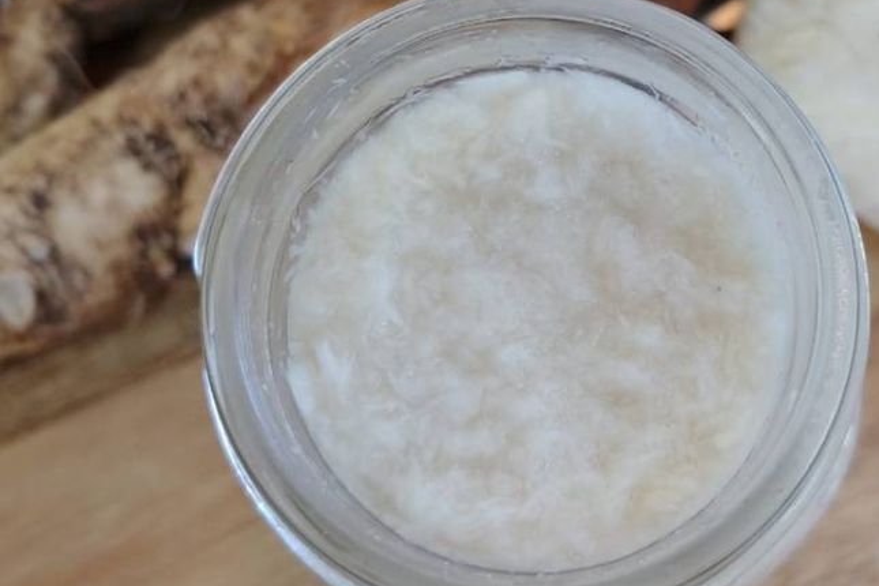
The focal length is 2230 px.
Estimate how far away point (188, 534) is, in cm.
30.2
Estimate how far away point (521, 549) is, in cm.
24.5
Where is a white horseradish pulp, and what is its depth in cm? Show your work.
Pixel: (533, 318)
Endpoints: (438, 548), (633, 87)
Size in the image = sqrt((633 - 438)^2 + (548 - 87)^2) = 501 px
True size: about 5.7 cm
Distance = focal length * true size / size in the image = 2230 * 5.7 / 501 = 25.4 cm
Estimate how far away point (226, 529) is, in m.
0.30
